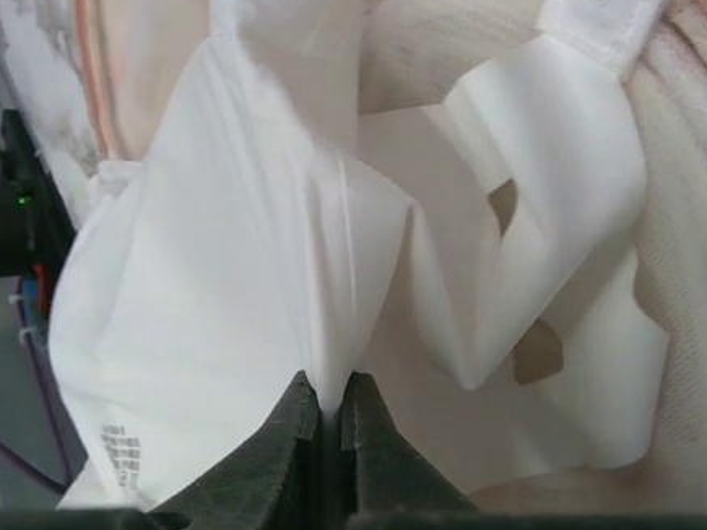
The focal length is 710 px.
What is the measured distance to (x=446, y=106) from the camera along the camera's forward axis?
0.133 metres

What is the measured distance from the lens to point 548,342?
13.7cm

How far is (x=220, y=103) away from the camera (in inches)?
6.12

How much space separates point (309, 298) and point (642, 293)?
5.9cm

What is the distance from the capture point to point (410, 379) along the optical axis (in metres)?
0.141

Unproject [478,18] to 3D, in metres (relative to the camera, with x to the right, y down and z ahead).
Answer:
(0.024, -0.047, 0.137)

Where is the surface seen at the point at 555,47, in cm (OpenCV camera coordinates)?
(3.3, -3.6, 11.7)

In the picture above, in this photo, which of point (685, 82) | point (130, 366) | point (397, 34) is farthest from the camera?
point (130, 366)

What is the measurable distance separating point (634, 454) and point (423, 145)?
69 millimetres

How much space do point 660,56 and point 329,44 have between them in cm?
7.0

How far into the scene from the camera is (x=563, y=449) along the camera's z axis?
0.135 metres

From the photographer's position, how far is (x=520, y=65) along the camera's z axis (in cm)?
11.9

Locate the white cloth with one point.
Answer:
(226,226)

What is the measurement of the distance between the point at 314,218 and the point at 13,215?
15.55 inches

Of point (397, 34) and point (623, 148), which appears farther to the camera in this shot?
point (397, 34)

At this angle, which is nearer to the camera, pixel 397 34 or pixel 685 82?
pixel 685 82

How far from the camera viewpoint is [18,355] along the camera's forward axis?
0.604 metres

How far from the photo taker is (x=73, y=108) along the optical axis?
41.6 centimetres
